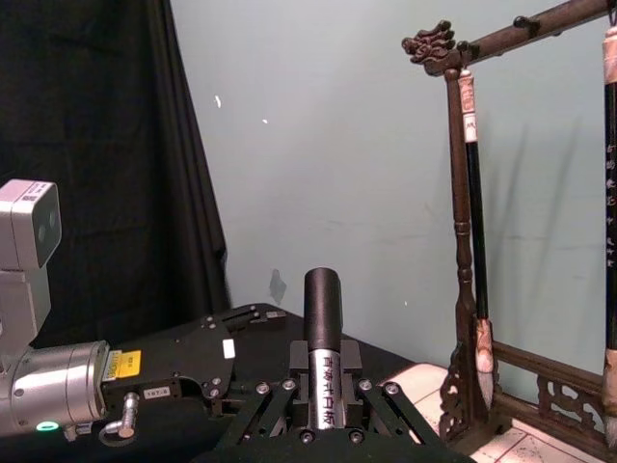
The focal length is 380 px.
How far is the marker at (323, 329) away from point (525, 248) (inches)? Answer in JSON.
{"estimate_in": 12.9}
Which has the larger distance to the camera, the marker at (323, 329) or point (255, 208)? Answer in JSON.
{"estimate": "point (255, 208)"}
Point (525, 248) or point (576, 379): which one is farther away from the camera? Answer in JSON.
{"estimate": "point (525, 248)"}
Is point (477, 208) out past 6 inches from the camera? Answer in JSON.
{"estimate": true}
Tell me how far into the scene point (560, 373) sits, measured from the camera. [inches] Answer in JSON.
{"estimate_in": 10.9}
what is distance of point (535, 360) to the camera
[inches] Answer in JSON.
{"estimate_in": 11.6}
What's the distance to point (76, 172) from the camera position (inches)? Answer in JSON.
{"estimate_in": 29.5}
